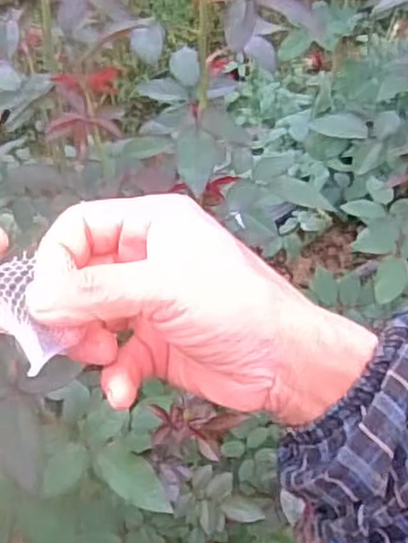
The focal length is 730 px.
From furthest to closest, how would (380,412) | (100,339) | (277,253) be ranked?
1. (277,253)
2. (100,339)
3. (380,412)

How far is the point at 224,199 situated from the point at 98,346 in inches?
14.64

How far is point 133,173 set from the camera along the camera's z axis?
2.211 feet

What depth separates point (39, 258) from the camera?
0.939 feet

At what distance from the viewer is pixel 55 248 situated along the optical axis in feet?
0.954

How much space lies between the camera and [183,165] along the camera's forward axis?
55.7 cm

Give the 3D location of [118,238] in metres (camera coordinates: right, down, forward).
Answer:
(-0.034, -0.013, 0.296)

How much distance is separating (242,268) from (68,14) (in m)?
0.473

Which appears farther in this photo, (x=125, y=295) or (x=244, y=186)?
(x=244, y=186)

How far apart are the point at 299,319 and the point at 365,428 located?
4.6 cm

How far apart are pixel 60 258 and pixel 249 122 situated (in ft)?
4.281

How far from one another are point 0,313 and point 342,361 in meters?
0.127

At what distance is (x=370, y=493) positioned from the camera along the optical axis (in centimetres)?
25.5

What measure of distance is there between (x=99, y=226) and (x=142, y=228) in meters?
0.019

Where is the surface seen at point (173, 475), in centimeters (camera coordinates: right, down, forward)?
(-2.7, 18.3, 65.0)

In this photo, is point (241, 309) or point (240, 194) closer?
point (241, 309)

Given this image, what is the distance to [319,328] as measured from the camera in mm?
269

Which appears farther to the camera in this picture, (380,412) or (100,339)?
(100,339)

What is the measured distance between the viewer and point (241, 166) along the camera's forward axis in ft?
4.663

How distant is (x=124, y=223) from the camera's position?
29.3cm

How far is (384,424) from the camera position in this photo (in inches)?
9.97

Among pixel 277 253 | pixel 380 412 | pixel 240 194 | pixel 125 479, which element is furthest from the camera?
pixel 277 253

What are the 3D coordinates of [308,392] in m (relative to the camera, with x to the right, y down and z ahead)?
(0.040, 0.046, 0.275)
